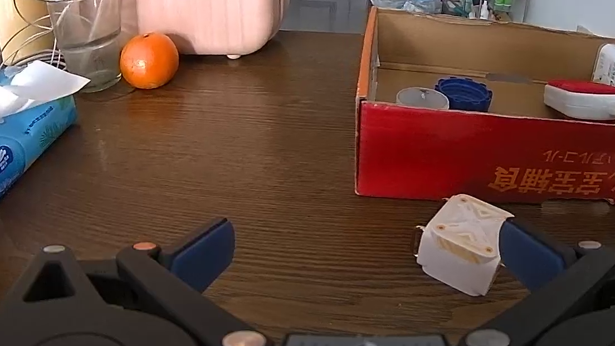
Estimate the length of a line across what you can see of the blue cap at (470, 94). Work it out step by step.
Real size ≈ 5.0 cm
Edge pixels: (439, 92), (492, 96)
Apparent size = √((492 − 439)² + (96 − 92)²) = 53 px
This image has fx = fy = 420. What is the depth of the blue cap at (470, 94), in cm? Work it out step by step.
Depth = focal length × real size / apparent size = 420 × 5.0 / 53 = 39.6 cm
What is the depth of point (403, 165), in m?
0.25
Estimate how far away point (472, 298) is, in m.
0.20
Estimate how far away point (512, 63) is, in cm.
45.0
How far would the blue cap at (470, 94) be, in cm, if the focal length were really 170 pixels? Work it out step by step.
Depth = focal length × real size / apparent size = 170 × 5.0 / 53 = 16.0 cm
